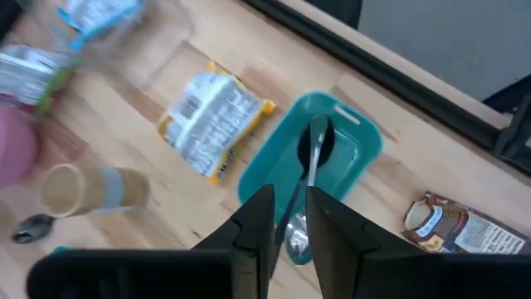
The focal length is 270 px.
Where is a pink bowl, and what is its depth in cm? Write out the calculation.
Location: (17, 134)
Edge pixels: (18, 111), (18, 178)
Size in the image = 178 − 111 = 67 px
Physical size ≈ 10.3 cm
Distance from the camera = focal length × physical size ÷ size in the image = 270 × 10.3 ÷ 67 = 41.5 cm
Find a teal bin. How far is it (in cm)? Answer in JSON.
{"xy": [274, 169], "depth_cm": 34.5}
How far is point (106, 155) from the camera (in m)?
0.414
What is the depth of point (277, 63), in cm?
37.2
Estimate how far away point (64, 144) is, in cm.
43.5
